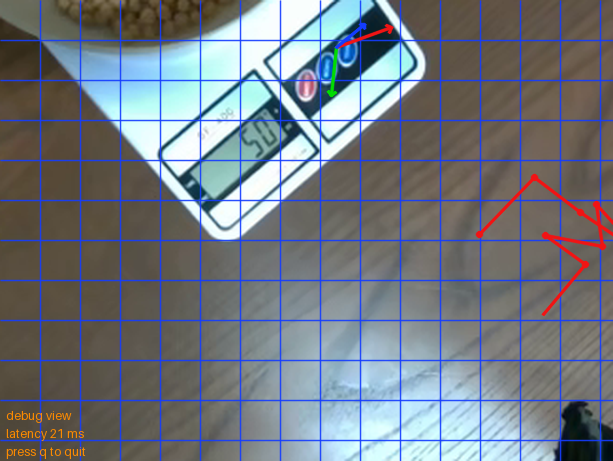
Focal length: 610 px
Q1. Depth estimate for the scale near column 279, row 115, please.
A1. Roughly 0.321 m.

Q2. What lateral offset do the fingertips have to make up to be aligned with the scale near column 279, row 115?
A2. Right 0.003 m.

